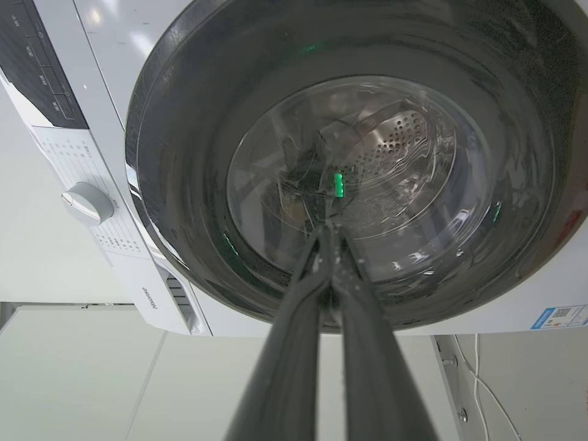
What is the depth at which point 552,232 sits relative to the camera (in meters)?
0.311

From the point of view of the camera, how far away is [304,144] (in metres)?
0.351

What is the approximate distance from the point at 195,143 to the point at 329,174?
0.545ft

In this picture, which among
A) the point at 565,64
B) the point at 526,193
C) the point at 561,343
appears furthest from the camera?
the point at 561,343

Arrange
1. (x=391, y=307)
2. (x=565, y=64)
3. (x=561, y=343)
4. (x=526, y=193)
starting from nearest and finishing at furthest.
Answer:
(x=565, y=64)
(x=526, y=193)
(x=391, y=307)
(x=561, y=343)

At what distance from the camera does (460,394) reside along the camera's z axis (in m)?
1.158

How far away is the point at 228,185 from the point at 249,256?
0.116m

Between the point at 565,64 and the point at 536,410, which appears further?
the point at 536,410

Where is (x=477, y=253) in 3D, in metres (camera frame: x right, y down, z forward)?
(0.236, 0.042, 0.366)

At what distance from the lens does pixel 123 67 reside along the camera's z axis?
29.9cm

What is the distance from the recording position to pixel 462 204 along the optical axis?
1.180 ft

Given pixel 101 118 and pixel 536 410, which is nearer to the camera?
pixel 101 118

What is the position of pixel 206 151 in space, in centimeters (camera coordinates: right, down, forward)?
(-8.5, -6.8, 30.3)

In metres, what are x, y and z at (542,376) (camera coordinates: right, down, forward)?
(0.621, 0.393, 0.680)

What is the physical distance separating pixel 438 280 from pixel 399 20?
33.2cm

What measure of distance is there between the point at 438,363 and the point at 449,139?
1.276m

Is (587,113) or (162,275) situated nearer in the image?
(587,113)

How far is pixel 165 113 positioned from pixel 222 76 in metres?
0.060

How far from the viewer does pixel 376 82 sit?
0.262m

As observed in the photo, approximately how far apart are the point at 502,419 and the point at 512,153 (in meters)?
0.993

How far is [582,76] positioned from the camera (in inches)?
8.50

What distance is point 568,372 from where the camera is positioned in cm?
59.2

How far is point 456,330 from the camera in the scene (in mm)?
509
